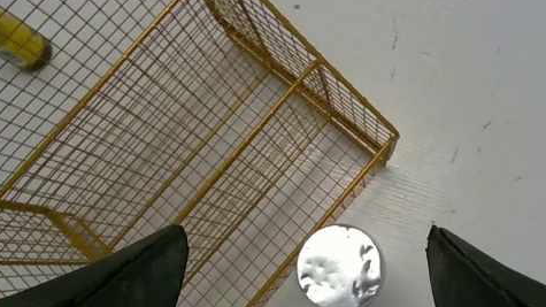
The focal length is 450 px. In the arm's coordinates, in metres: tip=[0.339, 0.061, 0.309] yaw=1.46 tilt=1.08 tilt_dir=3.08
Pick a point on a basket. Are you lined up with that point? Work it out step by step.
Basket: at (181, 107)
Going straight down, the gripper lands at: (335, 255)
Gap right in the image ≈ -0.172 m
Gap up in the image ≈ 0.158 m
Image right, in the arm's axes = (cos(yaw), sin(yaw)) = (cos(1.46), sin(1.46)) = (0.111, 0.994)
Image up, in the arm's axes = (-sin(yaw), cos(yaw)) = (-0.994, 0.111)
Move = gap right × image right + gap up × image up = -0.172 × (0.111, 0.994) + 0.158 × (-0.994, 0.111) = (-0.176, -0.153) m
New position = tip + move = (0.339, 0.061) + (-0.176, -0.153) = (0.163, -0.092) m
Length of the move = √((-0.176)² + (-0.153)²) = 0.233 m
Lined up (within 0.02 m)? 0.233 ≥ 0.02, so no
